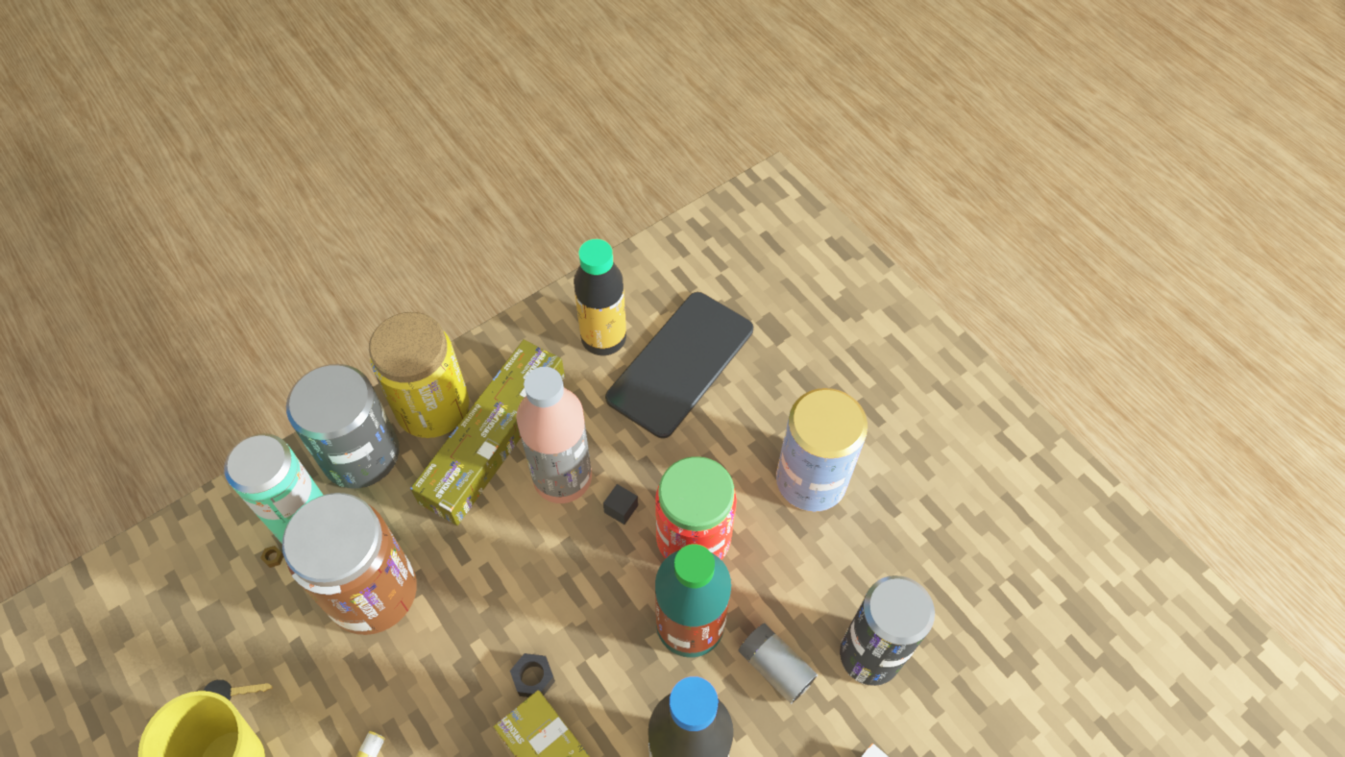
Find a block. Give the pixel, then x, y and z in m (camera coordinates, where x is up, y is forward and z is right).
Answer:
[621,503], at (-0.113, 0.944, -0.046)

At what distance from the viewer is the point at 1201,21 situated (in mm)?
2605

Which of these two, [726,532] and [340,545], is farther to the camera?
[726,532]

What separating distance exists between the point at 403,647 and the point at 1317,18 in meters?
2.751

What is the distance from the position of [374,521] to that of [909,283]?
0.592m

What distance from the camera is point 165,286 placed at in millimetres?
2192

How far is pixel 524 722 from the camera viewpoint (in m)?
0.834

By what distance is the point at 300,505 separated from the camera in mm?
881

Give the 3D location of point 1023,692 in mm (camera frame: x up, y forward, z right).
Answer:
(-265, 886, 296)

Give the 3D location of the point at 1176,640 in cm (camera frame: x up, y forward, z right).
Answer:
(-22.7, 90.9, 43.6)

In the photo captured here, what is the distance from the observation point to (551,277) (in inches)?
87.00

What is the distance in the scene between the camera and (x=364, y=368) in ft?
6.879

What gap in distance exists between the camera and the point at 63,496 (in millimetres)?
1956

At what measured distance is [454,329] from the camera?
2.143 m

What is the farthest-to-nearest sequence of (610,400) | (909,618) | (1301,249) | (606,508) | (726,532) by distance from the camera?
(1301,249) > (610,400) > (606,508) > (726,532) > (909,618)

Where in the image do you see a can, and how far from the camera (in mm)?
(820, 449), 863 mm

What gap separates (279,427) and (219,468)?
0.424 feet

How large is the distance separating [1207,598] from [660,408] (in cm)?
51.8

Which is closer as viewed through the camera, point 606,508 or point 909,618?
point 909,618
